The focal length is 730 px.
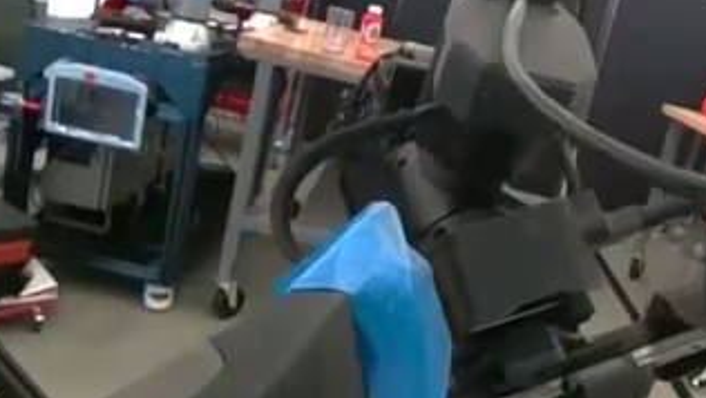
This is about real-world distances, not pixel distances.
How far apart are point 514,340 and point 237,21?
277.0cm

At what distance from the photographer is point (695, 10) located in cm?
424.0

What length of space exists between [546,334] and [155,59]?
2.364 m

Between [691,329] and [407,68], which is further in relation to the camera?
[407,68]

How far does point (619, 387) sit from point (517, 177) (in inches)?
3.53

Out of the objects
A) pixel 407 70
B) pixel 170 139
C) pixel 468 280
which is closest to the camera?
pixel 468 280

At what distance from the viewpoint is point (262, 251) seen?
10.406ft

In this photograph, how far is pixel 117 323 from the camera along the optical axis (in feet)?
8.292

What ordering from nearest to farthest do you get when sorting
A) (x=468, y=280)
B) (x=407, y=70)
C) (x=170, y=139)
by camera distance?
(x=468, y=280), (x=407, y=70), (x=170, y=139)

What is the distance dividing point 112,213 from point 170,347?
0.627 metres

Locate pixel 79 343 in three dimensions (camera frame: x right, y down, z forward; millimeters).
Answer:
(-809, 430, 2378)

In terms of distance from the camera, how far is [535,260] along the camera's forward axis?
24.6 cm

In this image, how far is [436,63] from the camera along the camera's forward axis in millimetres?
280

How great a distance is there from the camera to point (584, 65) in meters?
0.273

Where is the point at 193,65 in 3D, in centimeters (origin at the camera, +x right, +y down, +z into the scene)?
(-51.1, -44.1, 246.5)

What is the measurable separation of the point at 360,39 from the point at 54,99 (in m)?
1.121

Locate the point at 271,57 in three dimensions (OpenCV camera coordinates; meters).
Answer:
(-0.253, -0.462, 2.386)

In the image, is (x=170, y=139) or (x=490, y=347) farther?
(x=170, y=139)

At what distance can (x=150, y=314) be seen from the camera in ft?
8.612

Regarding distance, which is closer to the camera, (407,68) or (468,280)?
(468,280)

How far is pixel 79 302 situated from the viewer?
2607 mm

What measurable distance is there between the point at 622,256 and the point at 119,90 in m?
2.866

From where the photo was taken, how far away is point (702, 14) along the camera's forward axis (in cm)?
423.9
